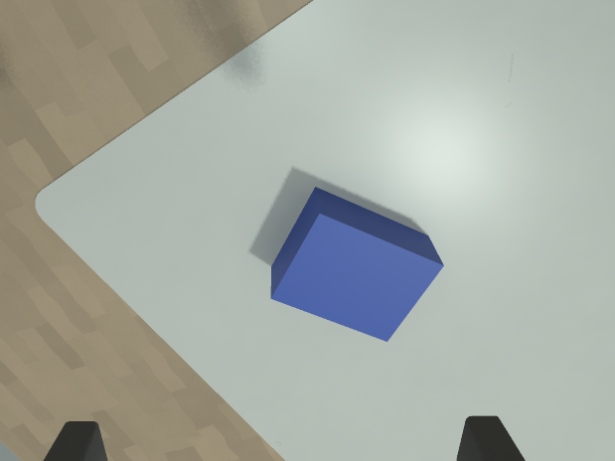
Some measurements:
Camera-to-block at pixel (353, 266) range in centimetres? About 22.3 cm
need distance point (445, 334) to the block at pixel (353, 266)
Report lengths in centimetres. About 8.8 cm
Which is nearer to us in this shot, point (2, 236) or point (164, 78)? Point (164, 78)
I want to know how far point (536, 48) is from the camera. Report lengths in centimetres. About 20.8 cm
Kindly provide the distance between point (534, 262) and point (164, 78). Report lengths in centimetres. About 19.4 cm
